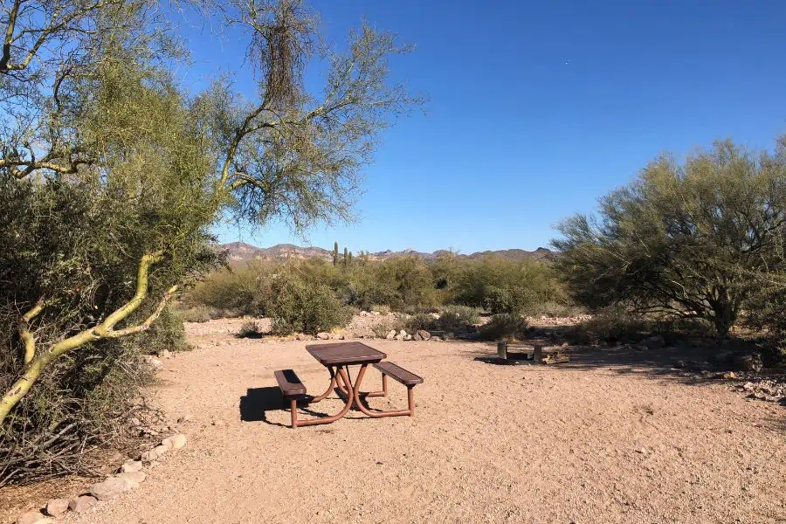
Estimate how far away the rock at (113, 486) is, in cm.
448.4
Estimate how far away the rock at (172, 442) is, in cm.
575.0
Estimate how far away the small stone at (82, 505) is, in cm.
420.7
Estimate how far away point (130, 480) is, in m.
4.734
